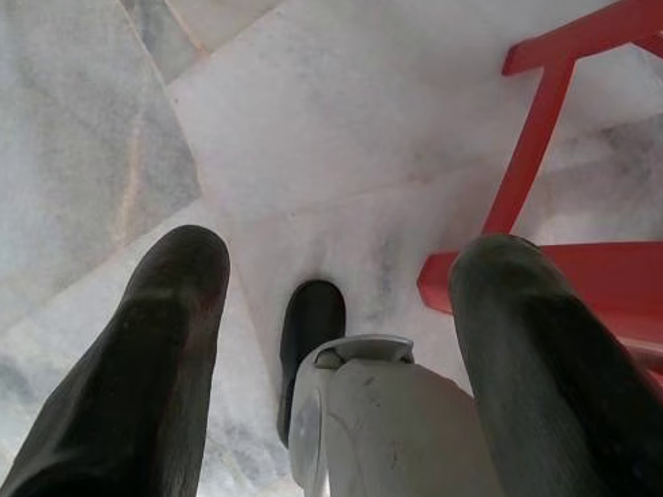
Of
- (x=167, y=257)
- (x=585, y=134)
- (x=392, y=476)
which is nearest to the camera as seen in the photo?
(x=167, y=257)

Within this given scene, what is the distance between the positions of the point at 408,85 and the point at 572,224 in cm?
26.4

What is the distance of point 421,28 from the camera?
662mm

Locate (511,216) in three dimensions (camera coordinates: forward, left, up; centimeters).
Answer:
(55.6, -17.8, 3.3)

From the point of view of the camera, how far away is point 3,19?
595 millimetres

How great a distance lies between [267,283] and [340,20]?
32.2 centimetres

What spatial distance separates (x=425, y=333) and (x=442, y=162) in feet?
0.68

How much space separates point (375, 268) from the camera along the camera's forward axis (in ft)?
2.15

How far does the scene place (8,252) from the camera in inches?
23.71

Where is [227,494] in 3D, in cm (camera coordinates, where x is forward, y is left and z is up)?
(63.3, 12.2, -28.7)

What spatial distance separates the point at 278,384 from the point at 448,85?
0.41 metres

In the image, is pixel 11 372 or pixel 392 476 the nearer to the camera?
pixel 392 476

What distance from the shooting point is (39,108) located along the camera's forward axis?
1.976 ft

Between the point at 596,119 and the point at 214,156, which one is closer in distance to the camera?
the point at 214,156

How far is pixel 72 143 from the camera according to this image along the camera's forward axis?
60.7 cm

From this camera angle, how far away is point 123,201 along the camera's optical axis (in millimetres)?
616

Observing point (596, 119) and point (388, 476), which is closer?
point (388, 476)

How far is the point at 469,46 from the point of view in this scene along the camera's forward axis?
671 mm

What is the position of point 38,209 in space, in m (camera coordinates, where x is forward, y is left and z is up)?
(0.605, 0.335, 0.045)

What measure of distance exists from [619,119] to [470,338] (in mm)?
707

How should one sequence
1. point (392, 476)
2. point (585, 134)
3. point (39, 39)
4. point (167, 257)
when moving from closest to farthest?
point (167, 257), point (392, 476), point (39, 39), point (585, 134)

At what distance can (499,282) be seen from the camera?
8.9cm

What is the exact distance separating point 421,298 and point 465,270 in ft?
1.87
